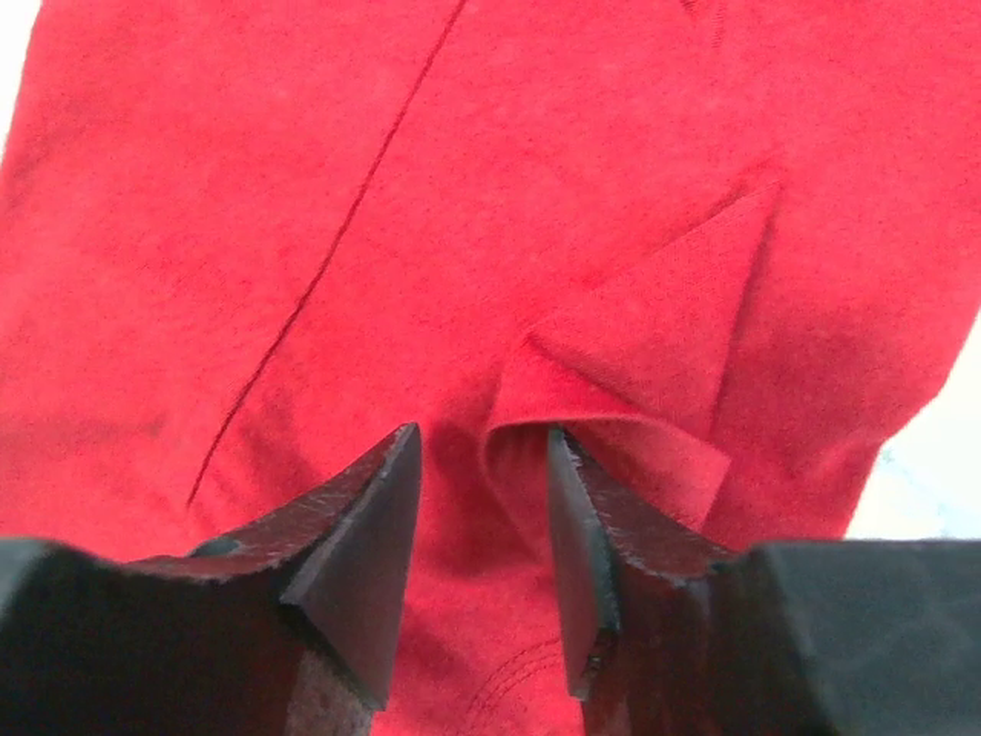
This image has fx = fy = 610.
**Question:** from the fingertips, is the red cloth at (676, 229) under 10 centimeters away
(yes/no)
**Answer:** yes

